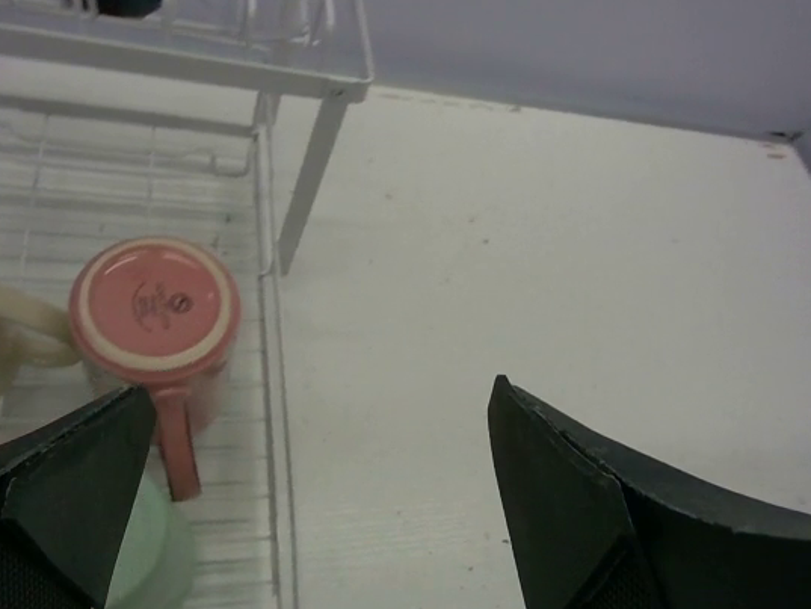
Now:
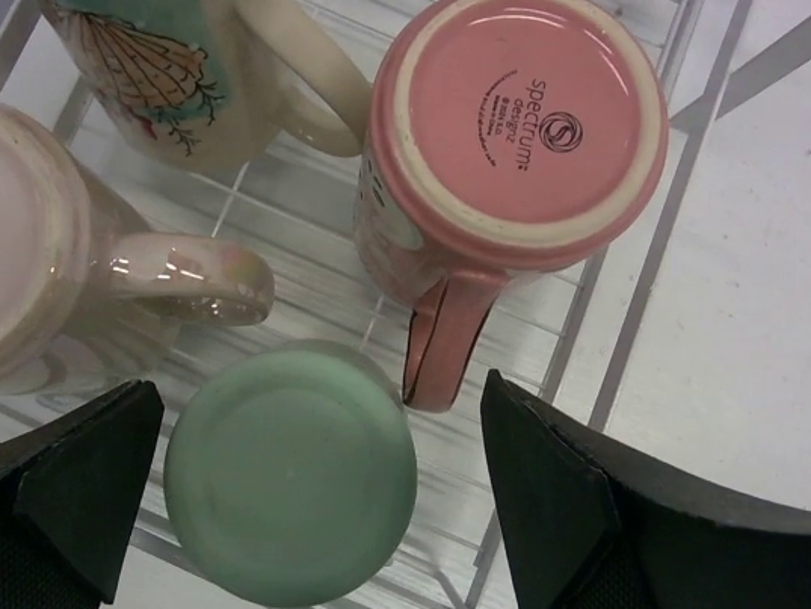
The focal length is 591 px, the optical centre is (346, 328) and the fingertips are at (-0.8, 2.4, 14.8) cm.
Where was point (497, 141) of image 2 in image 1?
[148, 319]
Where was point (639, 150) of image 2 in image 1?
[221, 295]
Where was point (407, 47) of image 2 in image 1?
[79, 291]
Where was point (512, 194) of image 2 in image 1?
[167, 341]
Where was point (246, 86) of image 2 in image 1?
out of view
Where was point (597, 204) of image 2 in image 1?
[212, 328]
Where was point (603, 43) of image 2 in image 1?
[179, 254]
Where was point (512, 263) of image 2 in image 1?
[182, 375]
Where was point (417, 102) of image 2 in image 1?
[95, 315]
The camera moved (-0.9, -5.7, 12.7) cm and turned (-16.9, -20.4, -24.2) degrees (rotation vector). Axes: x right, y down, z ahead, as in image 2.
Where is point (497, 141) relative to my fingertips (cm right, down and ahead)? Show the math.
Match in image 1: (148, 319)
Lens distortion: small
Corrected for the turn = (148, 319) rotated by (16.9, 20.4, 24.2) degrees = (414, 108)
Disparity in x = 414 - 497 = -83 px
Pixels from centre = 414 - 346 = 68 px
Depth = (focal length * move right - pixels from centre * move ahead) / disparity = (591 * (-0.9) - 68 * 12.7) / (-83) = (-531.9 - 863.6) / (-83) = -1395.5 / (-83) = 16.8 cm
Right of the camera = (x - centre x) * depth / focal length = (497 - 346) * 16.8 / 591 = 4.3 cm
Down from the camera = (y - centre y) * depth / focal length = (141 - 328) * 16.8 / 591 = -5.3 cm
Offset = (right, down, depth) - fingertips = (4.3, -5.3, 16.8) - (-0.8, 2.4, 14.8) = (5.1, -7.7, 2.0) cm
If I closed now, would that point be between the fingertips? no
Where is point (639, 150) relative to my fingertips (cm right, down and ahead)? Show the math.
Match in image 1: (221, 295)
Lens distortion: small
Corrected for the turn = (221, 295) rotated by (16.9, 20.4, 24.2) degrees = (493, 109)
Disparity in x = 493 - 639 = -146 px
Pixels from centre = 493 - 346 = 147 px
Depth = (focal length * move right - pixels from centre * move ahead) / disparity = (591 * (-0.9) - 147 * 12.7) / (-146) = (-531.9 - 1866.9) / (-146) = -2398.8 / (-146) = 16.4 cm
Right of the camera = (x - centre x) * depth / focal length = (639 - 346) * 16.4 / 591 = 8.1 cm
Down from the camera = (y - centre y) * depth / focal length = (150 - 328) * 16.4 / 591 = -4.9 cm
Offset = (right, down, depth) - fingertips = (8.1, -4.9, 16.4) - (-0.8, 2.4, 14.8) = (8.9, -7.3, 1.6) cm
If I closed now, would that point be between the fingertips? no
